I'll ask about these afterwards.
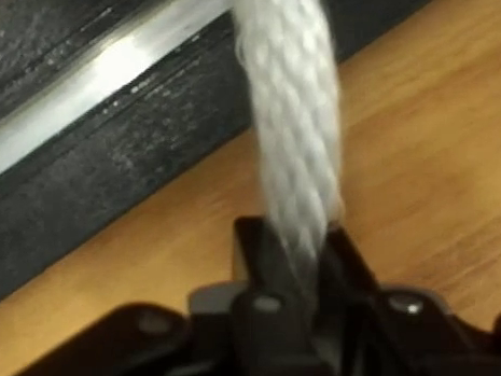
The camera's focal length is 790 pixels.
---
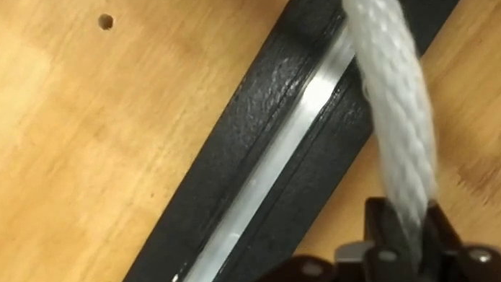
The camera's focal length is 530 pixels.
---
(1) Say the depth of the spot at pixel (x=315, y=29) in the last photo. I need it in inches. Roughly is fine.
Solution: Roughly 10 inches.
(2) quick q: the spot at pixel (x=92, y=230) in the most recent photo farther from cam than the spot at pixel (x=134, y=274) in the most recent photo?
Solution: Yes.
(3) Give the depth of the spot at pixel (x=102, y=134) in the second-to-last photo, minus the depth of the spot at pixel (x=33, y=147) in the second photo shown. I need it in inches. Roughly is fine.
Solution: -6 inches.
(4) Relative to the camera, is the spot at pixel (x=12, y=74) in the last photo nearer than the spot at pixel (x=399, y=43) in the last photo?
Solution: No.
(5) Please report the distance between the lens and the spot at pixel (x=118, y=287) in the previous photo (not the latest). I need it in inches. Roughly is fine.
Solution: Roughly 10 inches.
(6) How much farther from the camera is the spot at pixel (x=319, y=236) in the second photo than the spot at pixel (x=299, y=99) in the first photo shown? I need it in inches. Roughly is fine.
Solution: 7 inches.
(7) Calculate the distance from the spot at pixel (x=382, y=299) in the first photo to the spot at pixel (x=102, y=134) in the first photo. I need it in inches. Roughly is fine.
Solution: Roughly 4 inches.
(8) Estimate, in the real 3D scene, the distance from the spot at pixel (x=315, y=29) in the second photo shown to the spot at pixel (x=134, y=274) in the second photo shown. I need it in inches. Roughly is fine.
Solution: Roughly 6 inches.
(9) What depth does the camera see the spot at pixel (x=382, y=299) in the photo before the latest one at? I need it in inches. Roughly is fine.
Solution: Roughly 5 inches.
